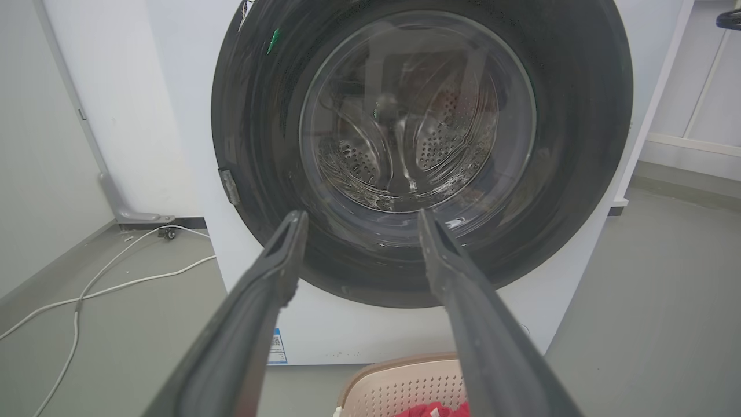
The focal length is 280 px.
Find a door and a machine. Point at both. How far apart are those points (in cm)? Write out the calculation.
Door: pixel (556, 116), depth ~ 33.6 cm
Machine: pixel (186, 116), depth ~ 35.0 cm
Gap across the image ~ 45.5 cm
Depth gap = 35.0 - 33.6 = 1.4 cm
Straight-line distance = sqrt(gap across the image**2 + depth gap**2) = sqrt(45.5**2 + 1.4**2) = 45.5 cm
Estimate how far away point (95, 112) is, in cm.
89.7
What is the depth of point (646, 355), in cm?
60.2
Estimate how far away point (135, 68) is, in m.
0.84
